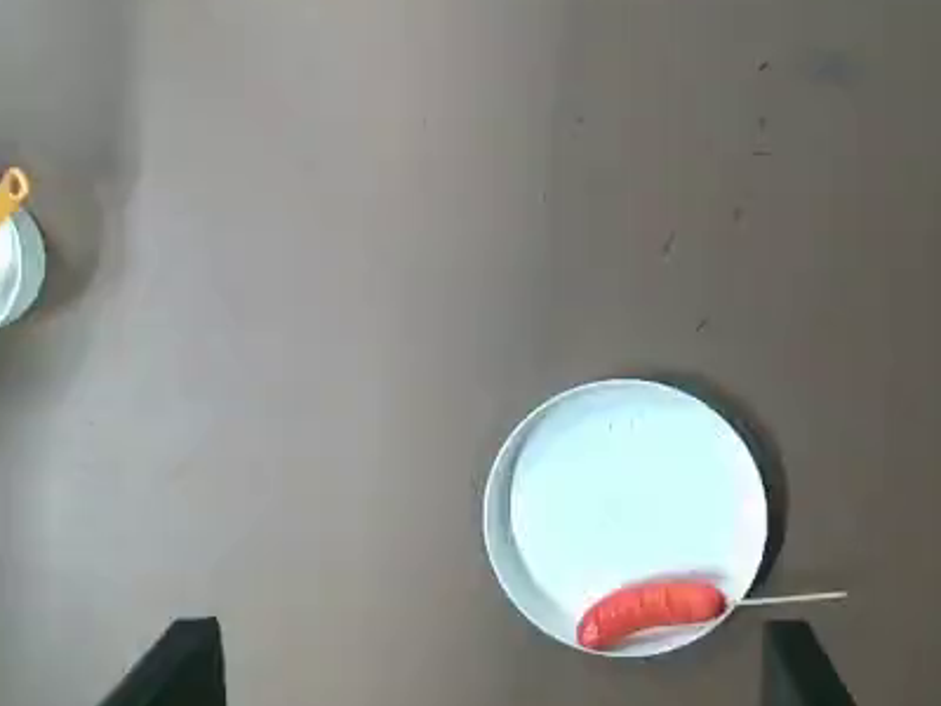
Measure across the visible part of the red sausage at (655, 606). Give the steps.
Actual size ≈ 9.4 cm
Opposite edges: (577, 628), (718, 589)
Size in pixels = √((718 - 577)² + (628 - 589)²) = 146 px
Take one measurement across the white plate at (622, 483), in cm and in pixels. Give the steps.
Actual size ≈ 18.6 cm
Opposite edges: (485, 545), (756, 465)
Size in pixels = √((756 - 485)² + (545 - 465)²) = 283 px
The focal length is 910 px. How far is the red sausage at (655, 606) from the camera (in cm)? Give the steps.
Depth = focal length × actual size / size in pixels = 910 × 9.4 / 146 = 58.6 cm
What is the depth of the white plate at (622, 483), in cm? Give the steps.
Depth = focal length × actual size / size in pixels = 910 × 18.6 / 283 = 59.8 cm
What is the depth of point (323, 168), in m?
0.61
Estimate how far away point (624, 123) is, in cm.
59.7
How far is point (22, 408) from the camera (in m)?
0.64
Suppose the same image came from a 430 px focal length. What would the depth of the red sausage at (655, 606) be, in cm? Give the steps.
Depth = focal length × actual size / size in pixels = 430 × 9.4 / 146 = 27.7 cm
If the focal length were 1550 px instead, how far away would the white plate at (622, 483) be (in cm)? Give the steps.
Depth = focal length × actual size / size in pixels = 1550 × 18.6 / 283 = 101.9 cm
